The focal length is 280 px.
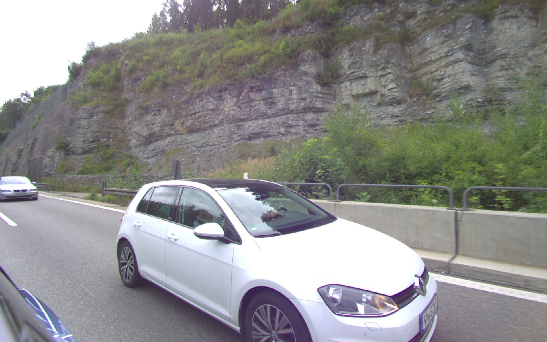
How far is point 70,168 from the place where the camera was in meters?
37.9

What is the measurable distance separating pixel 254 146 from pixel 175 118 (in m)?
11.9

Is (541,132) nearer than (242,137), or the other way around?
(541,132)

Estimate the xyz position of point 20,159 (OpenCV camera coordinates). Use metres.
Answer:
(-41.97, -1.74, 48.01)

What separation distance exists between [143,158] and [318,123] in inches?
879

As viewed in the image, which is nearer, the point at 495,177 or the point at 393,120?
the point at 495,177

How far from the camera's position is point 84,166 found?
37.9m

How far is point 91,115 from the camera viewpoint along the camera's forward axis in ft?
132

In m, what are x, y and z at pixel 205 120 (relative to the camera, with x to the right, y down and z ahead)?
(-7.07, -5.30, 31.68)

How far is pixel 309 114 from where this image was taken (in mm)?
28300

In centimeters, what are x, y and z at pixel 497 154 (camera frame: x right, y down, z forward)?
(659, -44, 819)

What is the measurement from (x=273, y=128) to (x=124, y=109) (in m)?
25.6

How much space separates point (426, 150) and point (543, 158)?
10.0 ft

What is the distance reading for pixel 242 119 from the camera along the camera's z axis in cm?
3028

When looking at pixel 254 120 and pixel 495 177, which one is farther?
pixel 254 120

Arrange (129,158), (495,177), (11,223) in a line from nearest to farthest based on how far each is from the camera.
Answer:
(495,177) < (11,223) < (129,158)

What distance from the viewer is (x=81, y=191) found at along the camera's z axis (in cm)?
2669

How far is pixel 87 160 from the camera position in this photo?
1509 inches

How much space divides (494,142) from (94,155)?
42.7 m

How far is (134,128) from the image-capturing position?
3827 cm

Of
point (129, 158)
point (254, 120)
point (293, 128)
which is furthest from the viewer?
point (129, 158)

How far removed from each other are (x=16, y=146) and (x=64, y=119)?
28.3 meters

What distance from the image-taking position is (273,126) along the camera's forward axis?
28.4m
